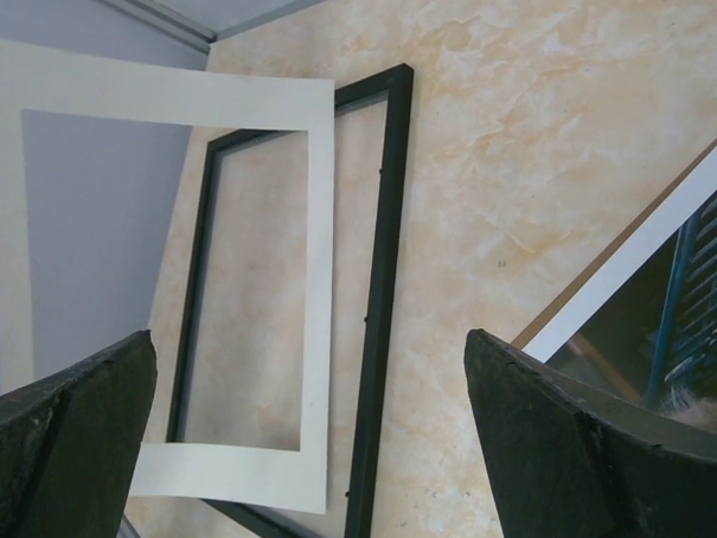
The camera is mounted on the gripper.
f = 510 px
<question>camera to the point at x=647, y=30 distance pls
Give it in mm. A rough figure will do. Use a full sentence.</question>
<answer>The range from the camera to the point at x=647, y=30 is 328 millimetres.</answer>
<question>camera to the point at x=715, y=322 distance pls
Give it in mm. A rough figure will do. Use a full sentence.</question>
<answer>The range from the camera to the point at x=715, y=322 is 278 millimetres.</answer>
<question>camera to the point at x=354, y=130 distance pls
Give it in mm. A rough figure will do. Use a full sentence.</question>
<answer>The range from the camera to the point at x=354, y=130 is 497 millimetres.</answer>
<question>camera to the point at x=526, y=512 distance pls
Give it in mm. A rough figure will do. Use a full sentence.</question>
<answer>The range from the camera to the point at x=526, y=512 is 108 millimetres.</answer>
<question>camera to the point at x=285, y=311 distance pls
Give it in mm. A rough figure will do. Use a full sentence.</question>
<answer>The range from the camera to the point at x=285, y=311 is 529 millimetres.</answer>
